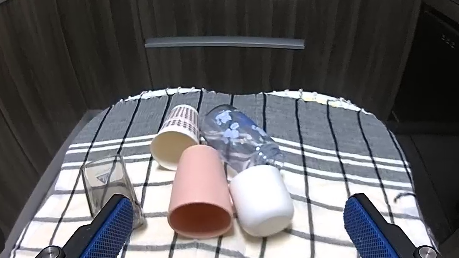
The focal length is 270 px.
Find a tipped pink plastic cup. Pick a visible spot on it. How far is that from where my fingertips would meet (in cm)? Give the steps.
Where the fingertips would meet: at (241, 195), depth ≈ 12.9 cm
Tipped pink plastic cup: at (201, 192), depth ≈ 27.7 cm
Ahead = object depth − fingertip depth = 27.7 − 12.9 = 14.8 cm
Right of the fingertips ≈ -4.1 cm
Down from the fingertips ≈ 3.9 cm
Total distance = √(ahead² + right² + down²) = √(14.8² + (-4.1)² + 3.9²) = 15.8 cm
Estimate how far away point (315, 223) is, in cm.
31.6
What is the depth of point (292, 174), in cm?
38.3
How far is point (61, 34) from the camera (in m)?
0.908
